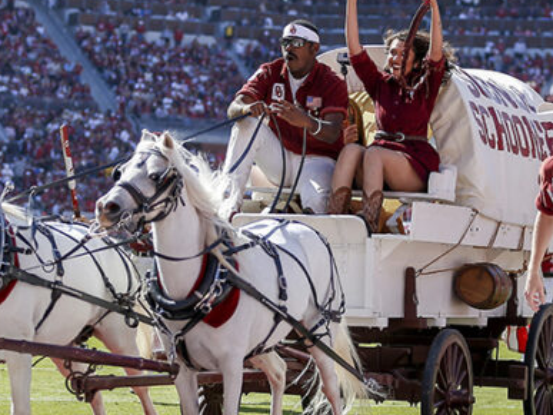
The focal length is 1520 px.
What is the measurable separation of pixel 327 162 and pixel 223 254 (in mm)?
2450

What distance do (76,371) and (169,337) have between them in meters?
1.19

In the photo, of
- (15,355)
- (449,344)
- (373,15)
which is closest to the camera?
(15,355)

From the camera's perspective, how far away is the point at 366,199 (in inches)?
401

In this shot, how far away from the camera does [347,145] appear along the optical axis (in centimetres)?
1049

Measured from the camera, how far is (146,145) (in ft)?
27.2

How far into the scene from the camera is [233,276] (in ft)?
27.6

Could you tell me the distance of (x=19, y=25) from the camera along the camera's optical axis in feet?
180

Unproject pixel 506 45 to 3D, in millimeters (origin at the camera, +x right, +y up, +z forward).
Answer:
(8427, 5955, 55585)

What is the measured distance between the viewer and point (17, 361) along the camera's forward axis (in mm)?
8456

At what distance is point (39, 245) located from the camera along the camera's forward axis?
8.74m

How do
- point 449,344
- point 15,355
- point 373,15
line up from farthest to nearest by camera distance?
point 373,15, point 449,344, point 15,355

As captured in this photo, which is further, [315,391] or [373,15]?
[373,15]

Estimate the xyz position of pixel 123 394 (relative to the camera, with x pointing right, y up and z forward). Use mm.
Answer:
(-1503, -1838, 15143)

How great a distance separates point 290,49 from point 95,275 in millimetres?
2335

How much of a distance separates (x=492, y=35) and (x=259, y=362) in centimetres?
4817

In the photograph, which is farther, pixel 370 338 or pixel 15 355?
pixel 370 338

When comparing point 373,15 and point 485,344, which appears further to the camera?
point 373,15

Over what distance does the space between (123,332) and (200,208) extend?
150 centimetres

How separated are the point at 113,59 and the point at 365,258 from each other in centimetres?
4521

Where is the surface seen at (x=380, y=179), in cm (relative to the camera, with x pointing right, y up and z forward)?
(70, 19, 1022)

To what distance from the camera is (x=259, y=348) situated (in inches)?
349

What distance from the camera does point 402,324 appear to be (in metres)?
10.4
